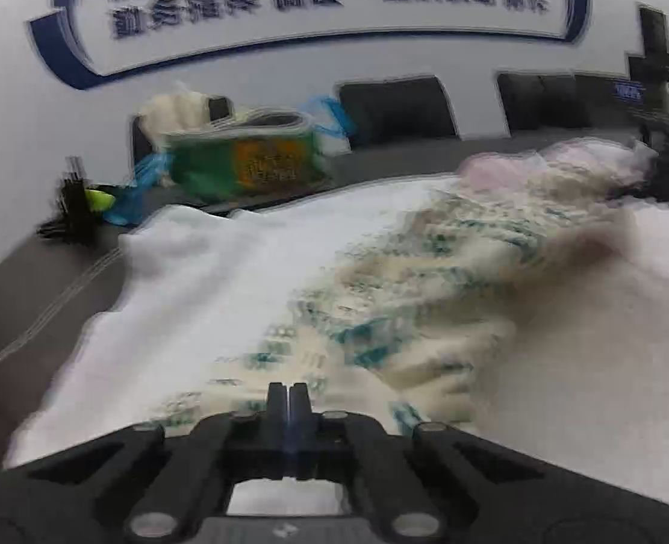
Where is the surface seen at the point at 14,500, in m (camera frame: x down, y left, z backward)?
(0.039, 0.053, -0.054)

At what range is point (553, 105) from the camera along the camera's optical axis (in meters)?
1.781

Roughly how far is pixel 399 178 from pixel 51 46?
262.1 cm

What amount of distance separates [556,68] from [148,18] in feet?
9.774

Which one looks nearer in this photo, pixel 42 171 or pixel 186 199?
pixel 186 199

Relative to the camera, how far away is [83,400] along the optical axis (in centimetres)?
31.0

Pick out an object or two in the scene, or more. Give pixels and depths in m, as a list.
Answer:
- white cloth [190,286]: 0.472 m
- green bag [250,159]: 0.809 m

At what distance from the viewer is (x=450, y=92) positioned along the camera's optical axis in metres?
2.889

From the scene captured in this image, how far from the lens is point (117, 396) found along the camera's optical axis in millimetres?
324

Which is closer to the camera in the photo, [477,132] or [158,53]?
[158,53]

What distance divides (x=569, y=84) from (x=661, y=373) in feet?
6.626

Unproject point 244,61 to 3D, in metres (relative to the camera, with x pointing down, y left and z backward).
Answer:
(-1.318, 0.532, -2.535)

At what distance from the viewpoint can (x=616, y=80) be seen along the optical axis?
2.592 m

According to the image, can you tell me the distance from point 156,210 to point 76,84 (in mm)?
2189

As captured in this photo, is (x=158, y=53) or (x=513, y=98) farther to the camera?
(x=158, y=53)

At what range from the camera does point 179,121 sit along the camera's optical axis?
1.822m

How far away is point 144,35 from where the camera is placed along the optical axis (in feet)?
7.613

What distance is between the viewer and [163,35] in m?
2.353
